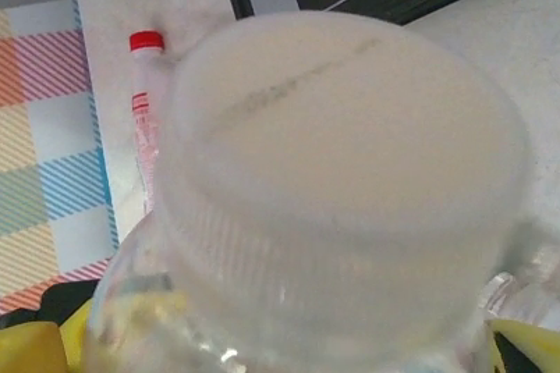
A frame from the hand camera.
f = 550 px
[INFO] claw alignment to the ridged white cap located at 341,170: right by 1 cm; up by 4 cm
